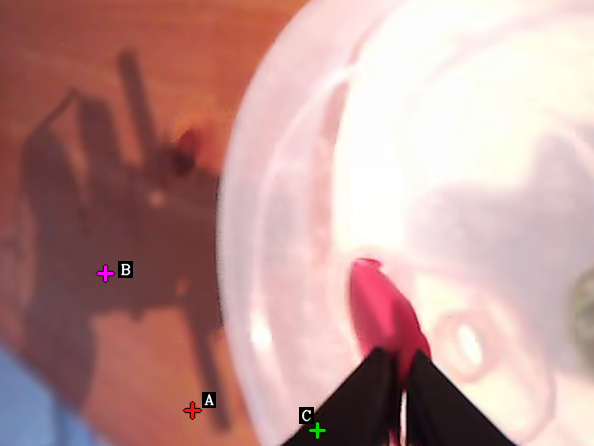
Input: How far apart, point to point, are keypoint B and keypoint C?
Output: It comes to 33.5 cm.
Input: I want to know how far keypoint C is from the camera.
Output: Depth: 9.7 cm.
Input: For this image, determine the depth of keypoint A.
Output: Looks like 36.8 cm.
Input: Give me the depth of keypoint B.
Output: 41.4 cm or so.
